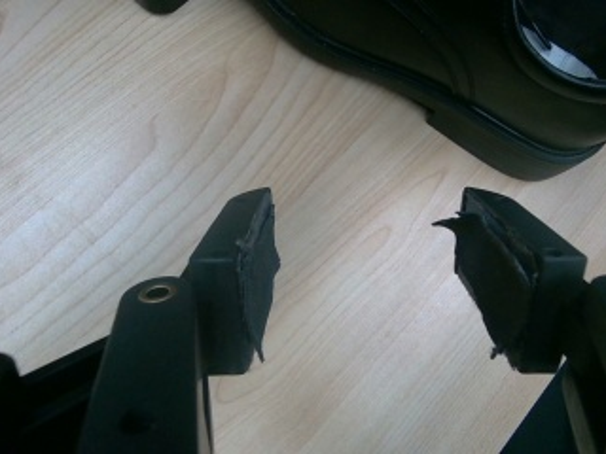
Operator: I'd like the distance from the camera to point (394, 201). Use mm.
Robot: Close to 231 millimetres.
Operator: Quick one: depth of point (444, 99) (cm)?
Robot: It's about 21.0 centimetres away.
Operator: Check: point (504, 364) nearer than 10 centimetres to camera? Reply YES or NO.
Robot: NO
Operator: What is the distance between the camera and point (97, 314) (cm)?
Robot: Around 21.0 centimetres.
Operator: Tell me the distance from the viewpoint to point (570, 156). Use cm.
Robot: 20.2 centimetres or so.
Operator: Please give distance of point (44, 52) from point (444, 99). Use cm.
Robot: Estimated: 21.3 centimetres.
